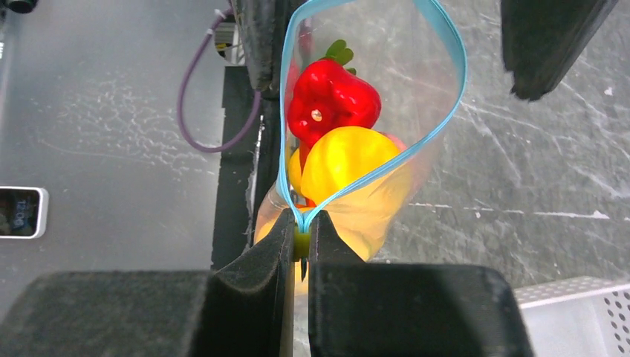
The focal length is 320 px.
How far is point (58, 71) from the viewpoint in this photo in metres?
0.511

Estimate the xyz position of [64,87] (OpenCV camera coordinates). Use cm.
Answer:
(-40.9, -14.3, 50.8)

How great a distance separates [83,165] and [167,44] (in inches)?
8.99

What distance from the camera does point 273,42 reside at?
3.02 inches

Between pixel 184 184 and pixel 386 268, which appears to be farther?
pixel 184 184

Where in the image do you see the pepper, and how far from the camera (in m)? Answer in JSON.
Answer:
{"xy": [330, 96], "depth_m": 0.223}

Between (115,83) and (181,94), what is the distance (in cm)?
11.3

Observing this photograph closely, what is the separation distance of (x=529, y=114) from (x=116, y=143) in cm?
61.8

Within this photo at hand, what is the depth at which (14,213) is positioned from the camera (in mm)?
482

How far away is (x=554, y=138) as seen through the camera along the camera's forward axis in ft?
1.492

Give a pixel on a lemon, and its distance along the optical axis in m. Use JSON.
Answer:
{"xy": [349, 160], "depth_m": 0.197}

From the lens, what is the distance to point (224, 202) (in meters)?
0.470

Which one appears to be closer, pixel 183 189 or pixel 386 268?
pixel 386 268

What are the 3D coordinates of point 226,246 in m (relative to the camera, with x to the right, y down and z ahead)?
(-0.135, 0.100, 0.463)

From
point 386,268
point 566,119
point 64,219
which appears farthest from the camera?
point 64,219

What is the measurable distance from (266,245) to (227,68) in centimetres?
45.2

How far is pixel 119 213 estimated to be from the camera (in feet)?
1.578

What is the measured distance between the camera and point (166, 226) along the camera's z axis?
474 millimetres

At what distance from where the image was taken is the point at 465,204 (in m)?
0.453

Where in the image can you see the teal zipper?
(449, 36)
